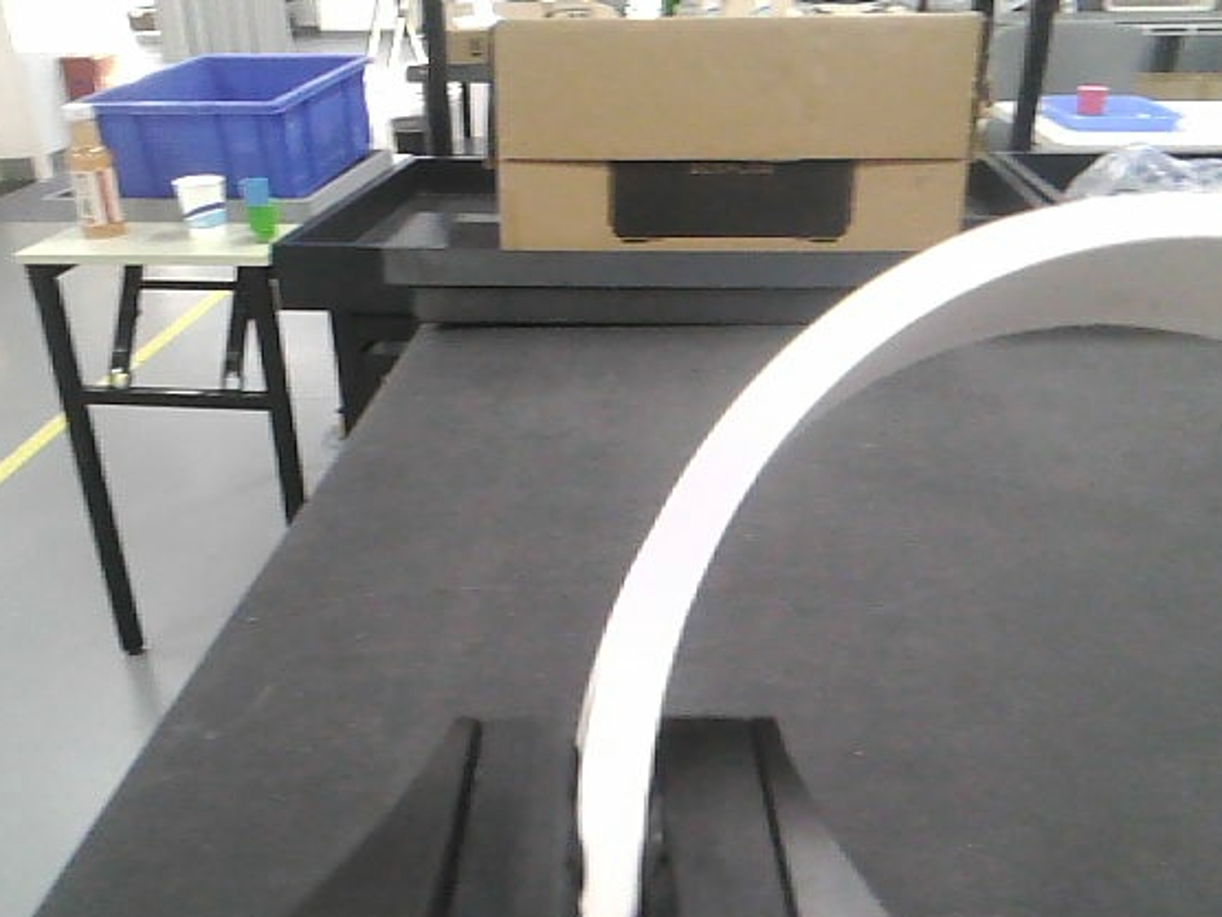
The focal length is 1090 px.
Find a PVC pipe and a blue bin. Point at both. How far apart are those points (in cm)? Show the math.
PVC pipe: at (796, 421), depth ≈ 11.8 cm
Blue bin: at (234, 122), depth ≈ 160.9 cm
Offset across the image ≈ 74.1 cm
Depth offset = 160.9 - 11.8 = 149.1 cm
Distance = √(offset across the image² + depth offset²) = √(74.1² + 149.1²) = 166.5 cm
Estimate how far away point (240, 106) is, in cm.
158.8
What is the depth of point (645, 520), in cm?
75.7
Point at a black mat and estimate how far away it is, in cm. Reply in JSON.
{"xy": [354, 660], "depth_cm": 62.5}
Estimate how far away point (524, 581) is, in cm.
69.4
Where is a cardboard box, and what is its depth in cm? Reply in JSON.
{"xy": [728, 130], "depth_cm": 104.1}
